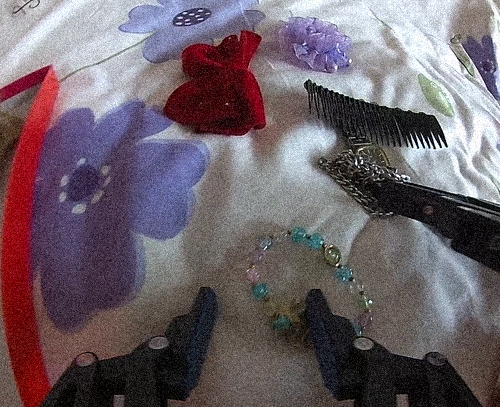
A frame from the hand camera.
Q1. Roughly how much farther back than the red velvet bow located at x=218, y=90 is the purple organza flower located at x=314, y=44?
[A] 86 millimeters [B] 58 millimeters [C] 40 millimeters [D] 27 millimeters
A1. D

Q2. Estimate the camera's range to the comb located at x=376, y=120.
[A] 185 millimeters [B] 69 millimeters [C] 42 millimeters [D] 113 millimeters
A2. A

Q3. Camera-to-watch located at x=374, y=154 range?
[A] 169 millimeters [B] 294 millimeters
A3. A

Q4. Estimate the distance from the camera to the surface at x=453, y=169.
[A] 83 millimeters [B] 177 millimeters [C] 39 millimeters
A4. B

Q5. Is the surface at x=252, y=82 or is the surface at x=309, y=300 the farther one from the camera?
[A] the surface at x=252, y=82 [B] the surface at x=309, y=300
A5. A

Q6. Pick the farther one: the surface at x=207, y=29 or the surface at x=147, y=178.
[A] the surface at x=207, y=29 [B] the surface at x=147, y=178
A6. A

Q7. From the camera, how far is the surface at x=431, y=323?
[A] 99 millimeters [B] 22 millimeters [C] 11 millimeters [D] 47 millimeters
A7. A

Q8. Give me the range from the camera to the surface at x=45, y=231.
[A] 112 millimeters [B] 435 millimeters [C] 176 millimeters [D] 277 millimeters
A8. A

